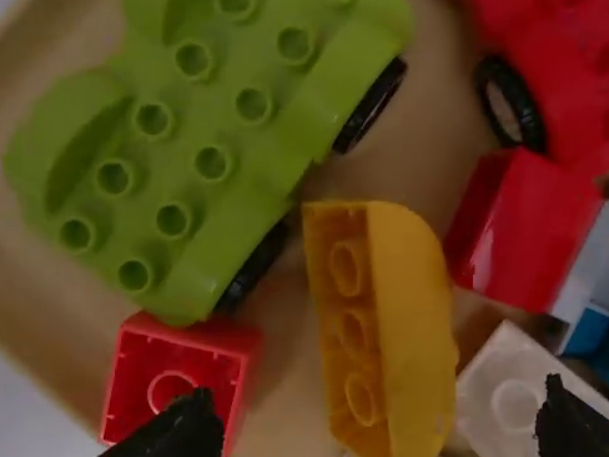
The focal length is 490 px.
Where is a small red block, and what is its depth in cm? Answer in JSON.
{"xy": [176, 380], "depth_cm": 12.2}
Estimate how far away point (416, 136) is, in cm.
13.4
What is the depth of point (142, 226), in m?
0.118
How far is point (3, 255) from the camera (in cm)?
13.6
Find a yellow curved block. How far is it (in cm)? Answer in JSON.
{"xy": [394, 335], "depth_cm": 10.2}
